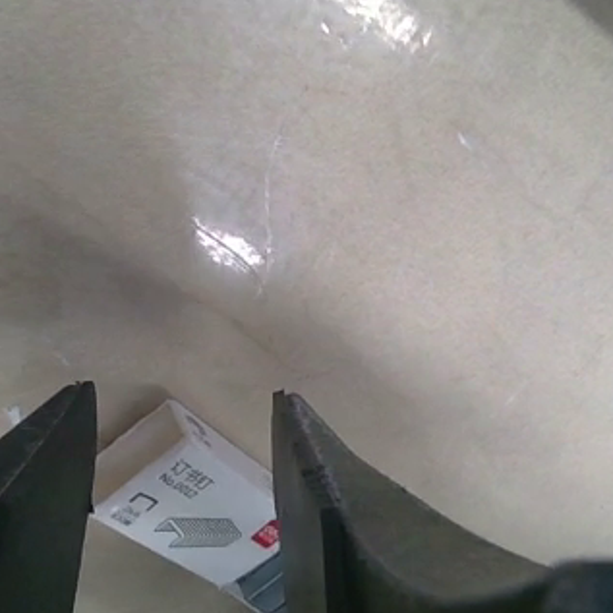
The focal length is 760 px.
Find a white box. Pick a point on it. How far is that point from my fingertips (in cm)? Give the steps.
Where the fingertips would meet: pixel (183, 403), depth ≈ 14.8 cm
White box: pixel (176, 490), depth ≈ 17.8 cm
Ahead = object depth - fingertip depth = 17.8 - 14.8 = 3.0 cm
Right of the fingertips ≈ -0.3 cm
Down from the fingertips ≈ 2.5 cm
Straight-line distance = √(ahead² + right² + down²) = √(3.0² + (-0.3)² + 2.5²) = 3.9 cm
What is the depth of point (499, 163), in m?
0.182
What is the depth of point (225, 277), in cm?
17.6
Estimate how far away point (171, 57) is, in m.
0.147
